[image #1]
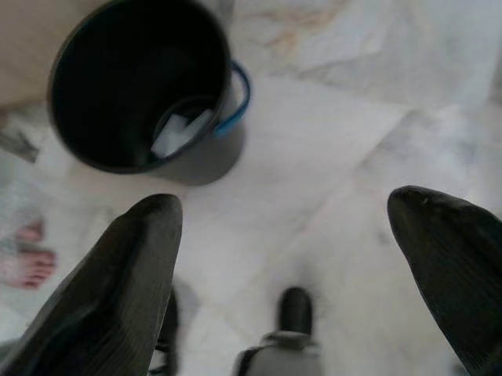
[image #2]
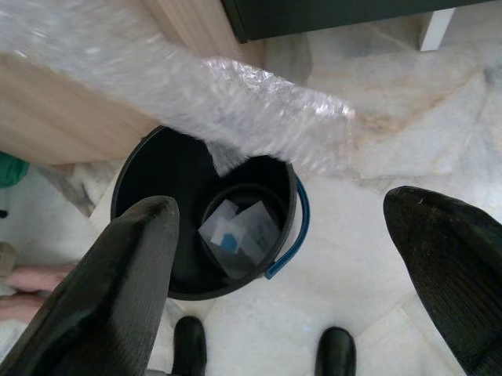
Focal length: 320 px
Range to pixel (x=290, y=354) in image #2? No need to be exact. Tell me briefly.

63 cm, roughly.

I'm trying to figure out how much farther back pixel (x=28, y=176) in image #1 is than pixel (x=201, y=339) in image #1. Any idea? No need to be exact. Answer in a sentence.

My estimate is 14 cm.

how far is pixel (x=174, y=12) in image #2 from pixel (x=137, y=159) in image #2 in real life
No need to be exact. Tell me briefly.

23 cm or so.

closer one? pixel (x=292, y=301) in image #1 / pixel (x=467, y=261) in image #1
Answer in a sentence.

Pixel (x=467, y=261) in image #1 is closest.

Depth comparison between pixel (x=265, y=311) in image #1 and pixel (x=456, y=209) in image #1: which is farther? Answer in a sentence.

Pixel (x=265, y=311) in image #1 is further away.

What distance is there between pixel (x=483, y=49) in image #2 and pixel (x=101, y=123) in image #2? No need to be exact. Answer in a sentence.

I get 80 cm.

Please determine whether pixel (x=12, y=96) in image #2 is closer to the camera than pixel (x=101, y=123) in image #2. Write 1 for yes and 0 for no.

1

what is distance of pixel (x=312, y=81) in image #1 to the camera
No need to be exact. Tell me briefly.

Maybe 70 cm.

